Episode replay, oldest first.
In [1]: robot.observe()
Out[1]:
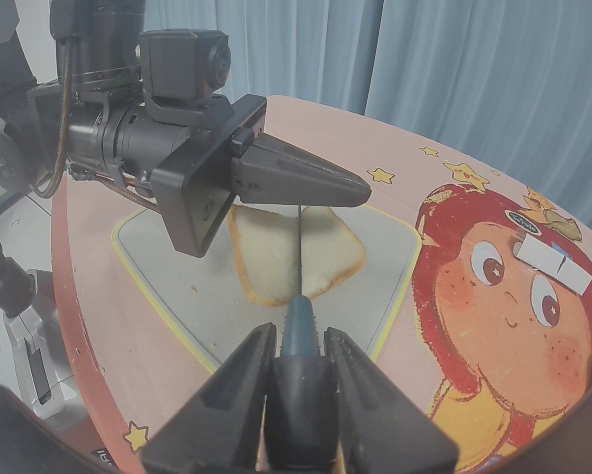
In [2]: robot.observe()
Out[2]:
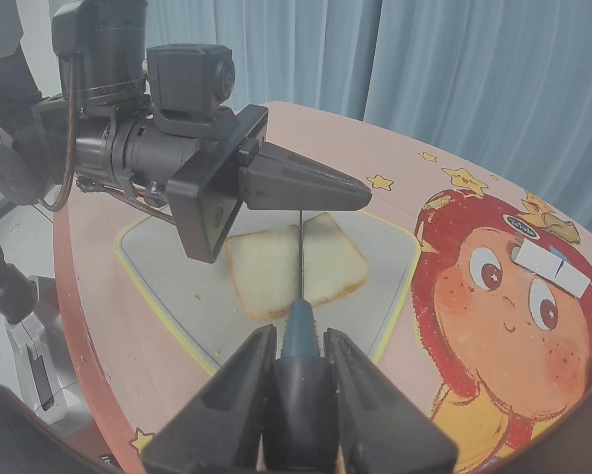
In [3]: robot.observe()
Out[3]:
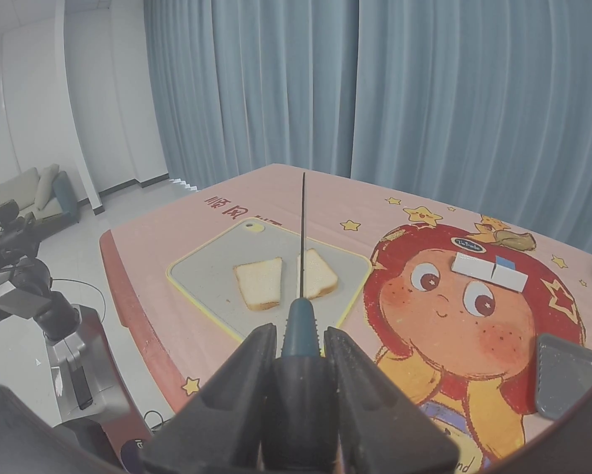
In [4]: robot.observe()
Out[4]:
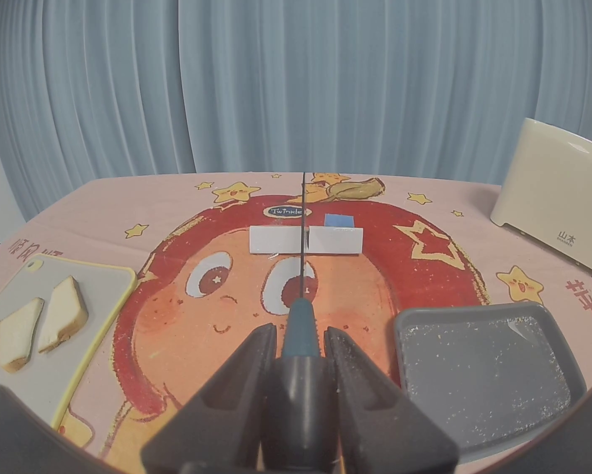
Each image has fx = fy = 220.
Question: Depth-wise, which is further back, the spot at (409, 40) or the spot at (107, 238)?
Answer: spot at (409, 40)

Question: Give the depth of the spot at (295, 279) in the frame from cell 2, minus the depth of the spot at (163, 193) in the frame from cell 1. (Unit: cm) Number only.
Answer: 8.9

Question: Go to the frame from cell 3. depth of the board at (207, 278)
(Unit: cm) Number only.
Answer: 29.4

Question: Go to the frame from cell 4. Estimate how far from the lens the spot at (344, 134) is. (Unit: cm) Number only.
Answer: 80.4

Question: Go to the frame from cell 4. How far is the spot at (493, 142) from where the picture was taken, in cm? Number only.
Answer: 70.3

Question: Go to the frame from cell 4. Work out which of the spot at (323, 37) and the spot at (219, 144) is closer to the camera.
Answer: spot at (323, 37)

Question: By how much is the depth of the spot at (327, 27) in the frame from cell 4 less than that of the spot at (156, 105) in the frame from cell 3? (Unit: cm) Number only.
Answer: 177.4

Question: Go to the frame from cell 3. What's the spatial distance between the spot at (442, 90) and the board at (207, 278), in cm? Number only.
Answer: 103.1

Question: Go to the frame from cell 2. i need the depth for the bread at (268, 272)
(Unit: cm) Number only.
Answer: 16.1

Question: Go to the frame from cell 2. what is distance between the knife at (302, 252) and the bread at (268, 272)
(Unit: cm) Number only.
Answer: 3.3

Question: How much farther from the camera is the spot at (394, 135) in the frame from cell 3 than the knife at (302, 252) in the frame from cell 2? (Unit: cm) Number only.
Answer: 69.3

